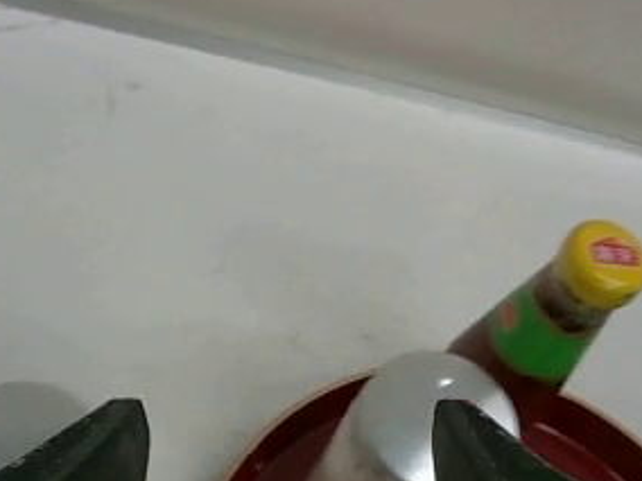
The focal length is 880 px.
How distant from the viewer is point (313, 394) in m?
0.473

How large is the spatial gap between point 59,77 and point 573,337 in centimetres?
36.8

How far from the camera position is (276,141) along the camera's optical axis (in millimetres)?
573

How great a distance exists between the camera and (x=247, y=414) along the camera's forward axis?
1.498 feet

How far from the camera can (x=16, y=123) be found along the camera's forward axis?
0.529 meters

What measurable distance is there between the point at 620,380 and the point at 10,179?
38.0cm

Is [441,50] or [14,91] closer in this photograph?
[14,91]

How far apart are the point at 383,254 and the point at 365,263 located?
15 mm

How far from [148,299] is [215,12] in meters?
0.238

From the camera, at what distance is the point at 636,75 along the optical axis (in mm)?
644

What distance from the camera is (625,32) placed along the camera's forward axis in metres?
0.612

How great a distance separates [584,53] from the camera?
2.067 feet

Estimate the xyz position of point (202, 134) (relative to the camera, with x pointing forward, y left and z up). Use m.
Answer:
(0.561, 0.075, 0.066)

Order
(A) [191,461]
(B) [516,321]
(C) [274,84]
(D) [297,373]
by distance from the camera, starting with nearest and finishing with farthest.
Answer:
(B) [516,321] → (A) [191,461] → (D) [297,373] → (C) [274,84]

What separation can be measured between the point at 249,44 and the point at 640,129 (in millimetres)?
300

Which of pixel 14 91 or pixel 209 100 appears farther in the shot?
pixel 209 100

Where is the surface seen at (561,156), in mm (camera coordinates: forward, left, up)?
(636, -171, 59)

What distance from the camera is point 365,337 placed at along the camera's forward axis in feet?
1.651

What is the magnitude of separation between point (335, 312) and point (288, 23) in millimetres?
229

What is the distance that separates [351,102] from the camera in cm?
61.2

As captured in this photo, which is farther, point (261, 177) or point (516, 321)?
point (261, 177)

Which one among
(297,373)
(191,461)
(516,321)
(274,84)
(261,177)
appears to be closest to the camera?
(516,321)

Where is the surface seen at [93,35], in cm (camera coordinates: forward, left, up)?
(58.9, 14.9, 13.3)
